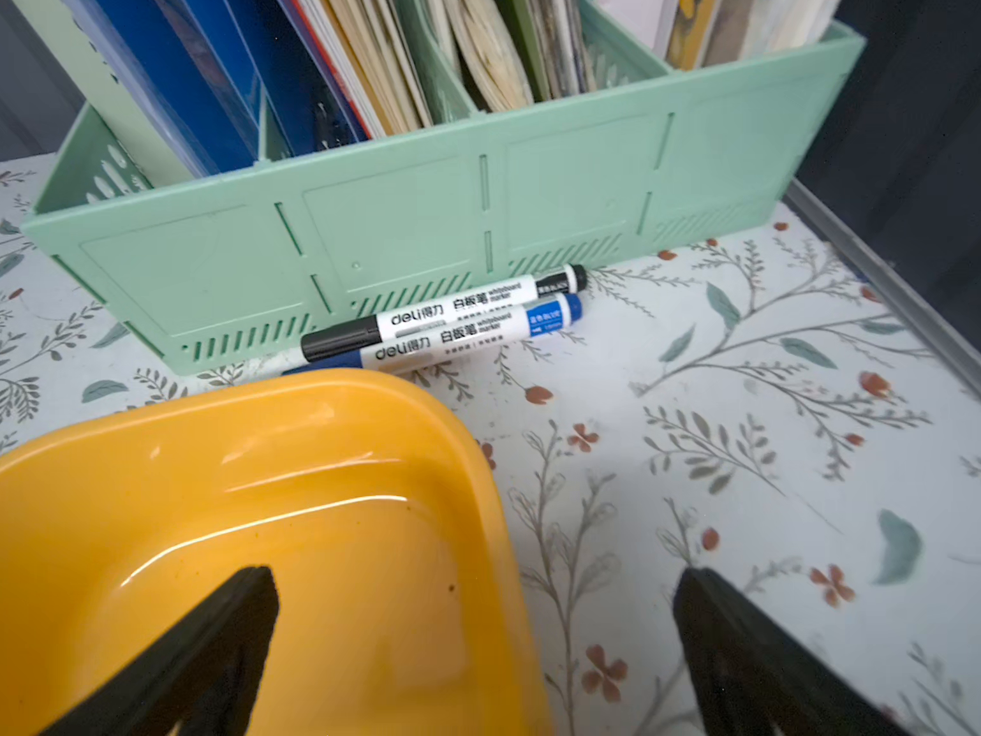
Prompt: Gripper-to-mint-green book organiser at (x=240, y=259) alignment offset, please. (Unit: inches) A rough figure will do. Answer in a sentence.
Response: The move is 4 inches to the left and 1 inch up.

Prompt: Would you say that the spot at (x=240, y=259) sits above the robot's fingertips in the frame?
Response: Yes.

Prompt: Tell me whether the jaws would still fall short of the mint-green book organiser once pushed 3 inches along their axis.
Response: yes

